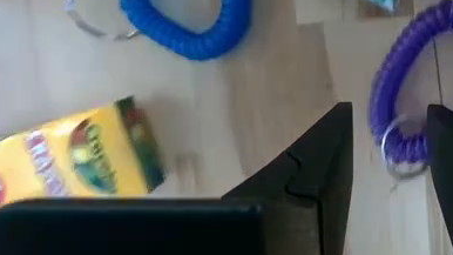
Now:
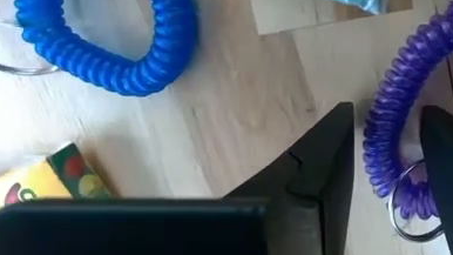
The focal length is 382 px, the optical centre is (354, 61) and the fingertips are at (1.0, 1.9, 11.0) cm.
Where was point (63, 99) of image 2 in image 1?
[131, 60]
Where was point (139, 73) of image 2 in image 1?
[203, 42]
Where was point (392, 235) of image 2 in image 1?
[389, 190]
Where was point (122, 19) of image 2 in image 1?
[192, 2]
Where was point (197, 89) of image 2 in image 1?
[242, 62]
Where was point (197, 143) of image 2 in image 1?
[232, 106]
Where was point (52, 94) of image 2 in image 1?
[122, 56]
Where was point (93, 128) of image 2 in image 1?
[149, 87]
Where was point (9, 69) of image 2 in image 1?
[94, 33]
